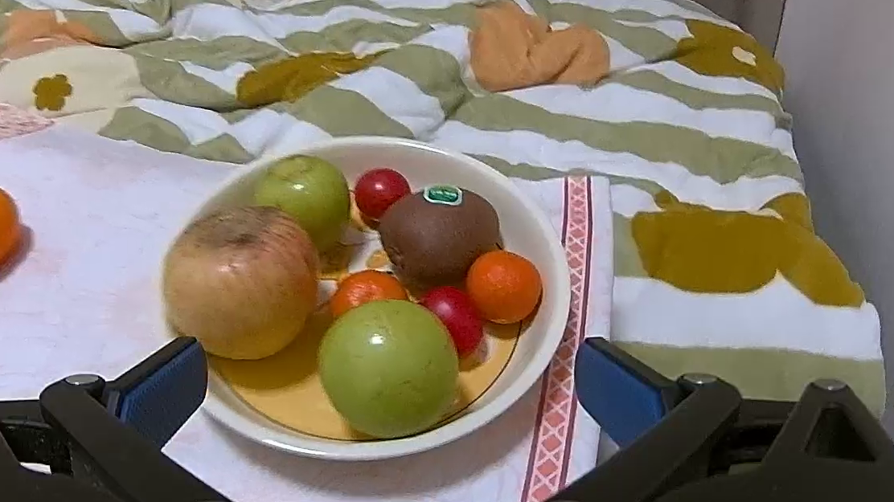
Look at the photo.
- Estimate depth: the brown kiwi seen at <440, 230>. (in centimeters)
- I'd say 28.9 cm.
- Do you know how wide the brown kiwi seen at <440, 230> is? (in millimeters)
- I'd put it at 60 mm.
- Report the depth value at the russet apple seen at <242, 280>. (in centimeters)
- Depth: 24.0 cm.
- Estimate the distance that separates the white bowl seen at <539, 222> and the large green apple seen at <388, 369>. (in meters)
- Looks like 0.126 m.
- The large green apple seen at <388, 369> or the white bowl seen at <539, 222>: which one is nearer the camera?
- I'd say the large green apple.
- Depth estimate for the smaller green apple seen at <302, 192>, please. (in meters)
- It's 0.298 m away.
